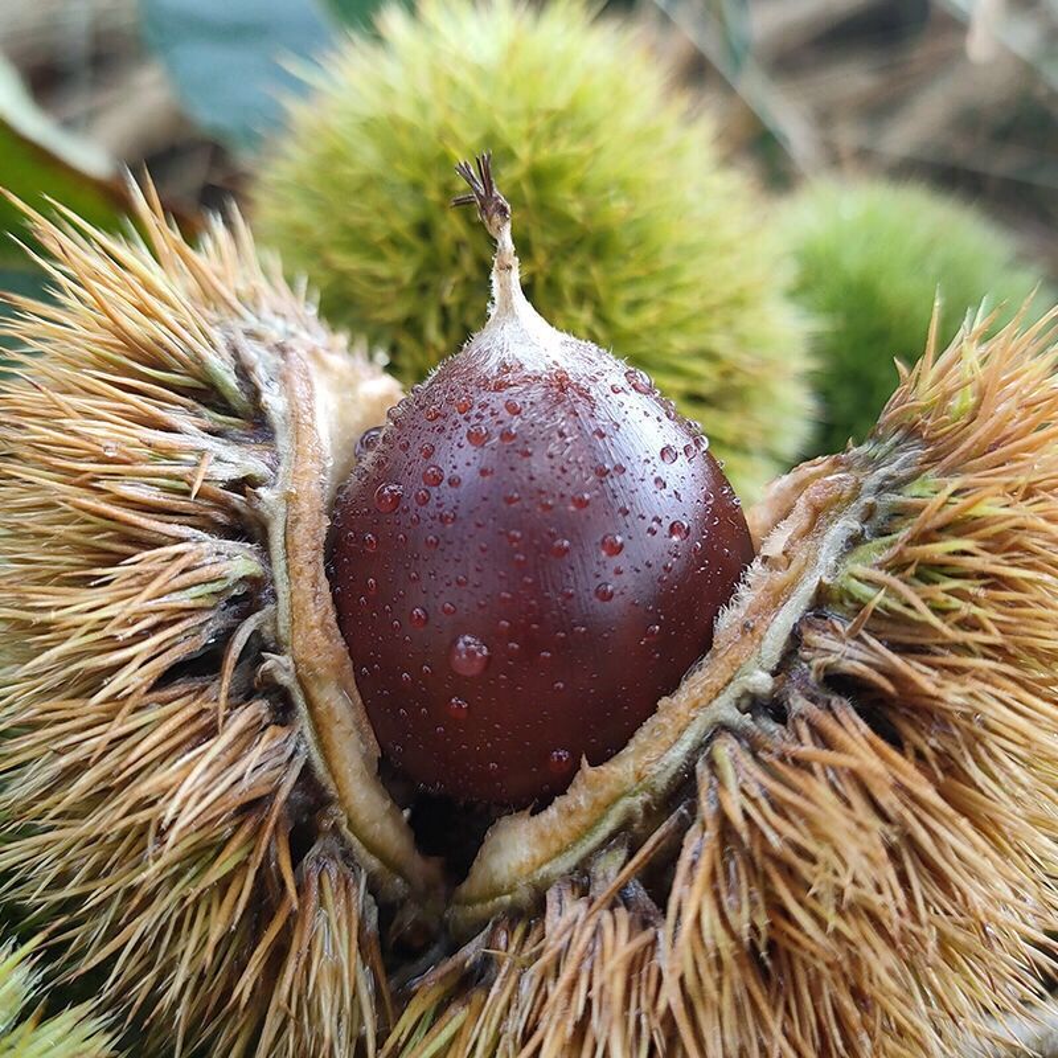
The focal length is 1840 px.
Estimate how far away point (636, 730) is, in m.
0.118
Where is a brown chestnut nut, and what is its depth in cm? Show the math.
Position in the image: (528, 557)
Opposite edges: (486, 160), (491, 800)
Size in pixels = sqrt((491 - 486)**2 + (800 - 160)**2) = 640 px
Real size ~ 4.1 cm
Depth = focal length * real size / size in pixels = 1840 * 4.1 / 640 = 11.8 cm
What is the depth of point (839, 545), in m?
0.120
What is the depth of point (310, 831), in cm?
12.1
